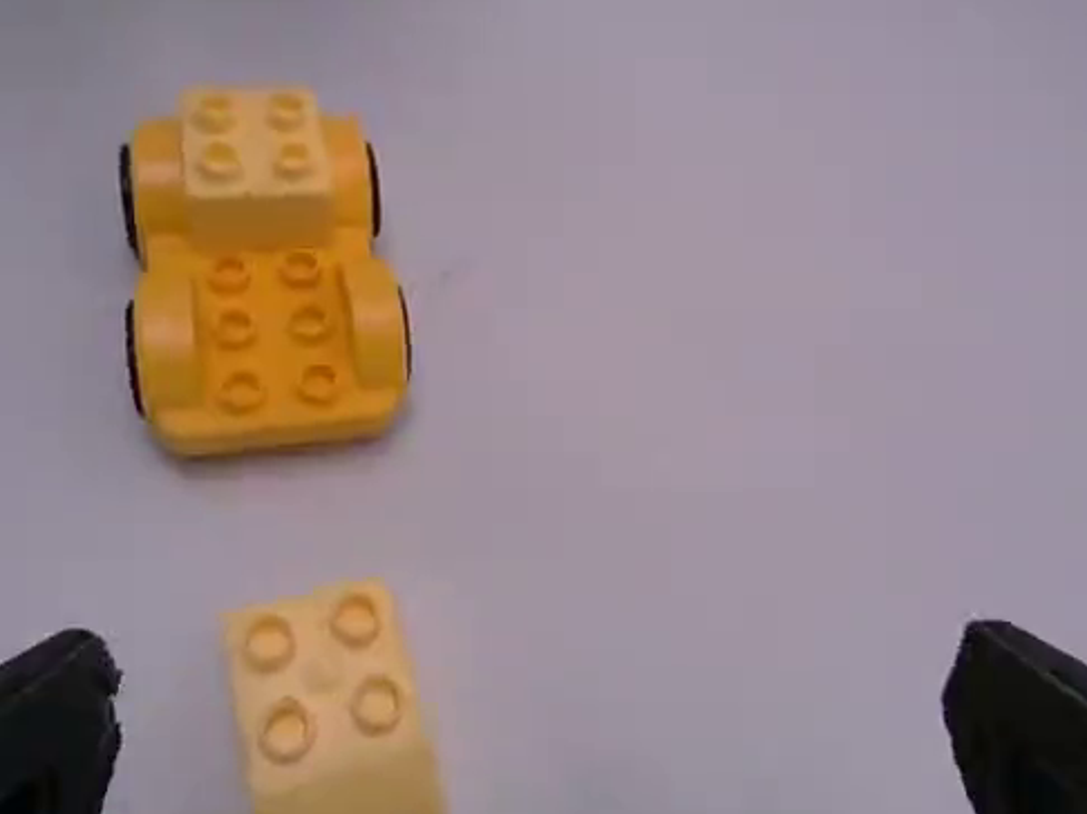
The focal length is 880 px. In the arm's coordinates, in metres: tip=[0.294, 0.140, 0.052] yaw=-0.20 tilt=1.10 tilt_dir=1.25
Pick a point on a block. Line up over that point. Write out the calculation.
Block: at (341, 768)
Where the gripper would land: (436, 804)
Gap right in the picture ≈ -0.018 m
Gap up in the picture ≈ 0.003 m
Picture right, in the arm's axes = (cos(yaw), sin(yaw)) = (cos(-0.20), sin(-0.20)) = (0.980, -0.199)
Picture up, in the arm's axes = (-sin(yaw), cos(yaw)) = (0.199, 0.980)
Move = gap right × picture right + gap up × picture up = -0.018 × (0.980, -0.199) + 0.003 × (0.199, 0.980) = (-0.017, 0.007) m
Target = tip + move = (0.294, 0.140) + (-0.017, 0.007) = (0.277, 0.147) m
Distance to move = √((-0.017)² + 0.007²) = 0.018 m
Already lined up (within 0.02 m)? 0.018 < 0.02, so yes
